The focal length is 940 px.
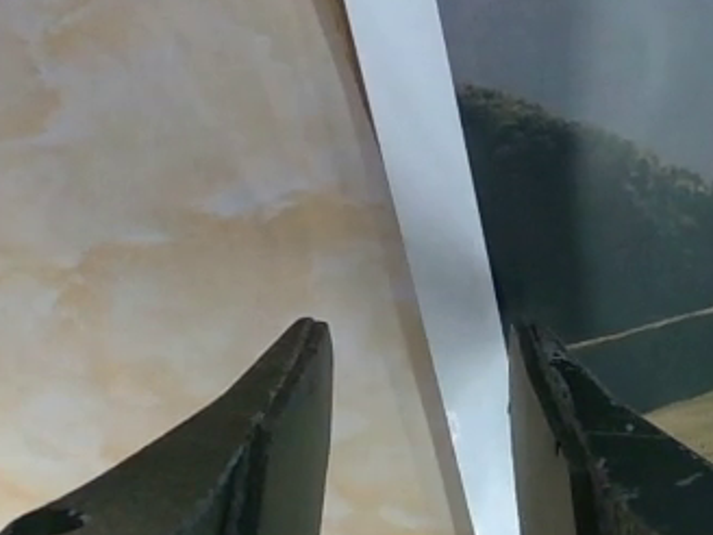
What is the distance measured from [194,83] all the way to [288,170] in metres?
0.020

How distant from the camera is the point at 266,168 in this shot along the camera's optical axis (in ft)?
0.492

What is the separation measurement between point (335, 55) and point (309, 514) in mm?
66

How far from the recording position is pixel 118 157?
0.151 metres

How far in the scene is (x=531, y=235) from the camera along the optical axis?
0.152 meters

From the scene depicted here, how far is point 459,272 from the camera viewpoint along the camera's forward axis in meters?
0.156

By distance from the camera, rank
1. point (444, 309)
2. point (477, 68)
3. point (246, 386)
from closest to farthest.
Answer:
point (246, 386) → point (477, 68) → point (444, 309)

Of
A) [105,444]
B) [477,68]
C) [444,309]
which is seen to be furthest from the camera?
[105,444]

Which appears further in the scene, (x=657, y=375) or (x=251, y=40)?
(x=657, y=375)

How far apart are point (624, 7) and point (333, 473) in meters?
0.101

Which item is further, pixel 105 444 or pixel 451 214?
pixel 105 444

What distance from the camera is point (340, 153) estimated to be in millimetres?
148

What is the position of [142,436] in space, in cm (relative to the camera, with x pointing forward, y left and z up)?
(18.1, 4.0, -3.1)

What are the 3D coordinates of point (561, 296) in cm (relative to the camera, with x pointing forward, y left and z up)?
(15.7, -3.5, -0.5)

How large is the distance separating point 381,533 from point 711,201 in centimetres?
9.2

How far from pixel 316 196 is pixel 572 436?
68 millimetres

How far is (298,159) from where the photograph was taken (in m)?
0.149

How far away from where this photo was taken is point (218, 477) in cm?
8.7

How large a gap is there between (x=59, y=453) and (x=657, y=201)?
12.0 centimetres

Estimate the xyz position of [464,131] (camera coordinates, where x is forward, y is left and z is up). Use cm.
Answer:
(14.3, -1.7, 2.1)

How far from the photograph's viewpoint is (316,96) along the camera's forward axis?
0.143 meters

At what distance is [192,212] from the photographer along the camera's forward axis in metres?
0.155

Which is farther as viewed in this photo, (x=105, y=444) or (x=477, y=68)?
(x=105, y=444)
